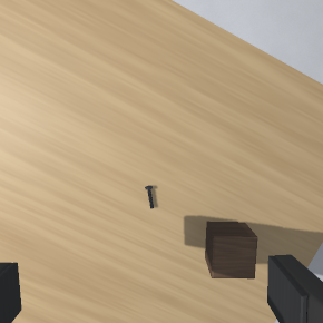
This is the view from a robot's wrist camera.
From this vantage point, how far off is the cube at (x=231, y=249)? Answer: 7 inches or so.
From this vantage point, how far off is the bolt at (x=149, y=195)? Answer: 8 inches or so.
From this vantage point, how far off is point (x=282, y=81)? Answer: 7 inches or so.
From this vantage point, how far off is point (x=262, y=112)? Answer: 8 inches or so.
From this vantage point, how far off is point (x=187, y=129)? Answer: 8 inches or so.
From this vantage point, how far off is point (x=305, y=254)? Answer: 8 inches or so.
